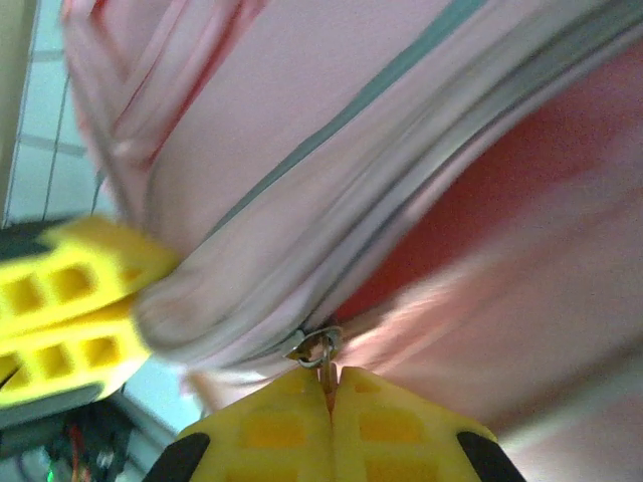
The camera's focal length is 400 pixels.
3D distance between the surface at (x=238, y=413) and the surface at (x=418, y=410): 3 cm
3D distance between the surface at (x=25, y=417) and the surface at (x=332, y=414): 10 cm
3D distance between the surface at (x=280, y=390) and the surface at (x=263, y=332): 3 cm
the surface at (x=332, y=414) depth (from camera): 7 cm
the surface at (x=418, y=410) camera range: 7 cm
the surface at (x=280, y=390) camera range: 8 cm
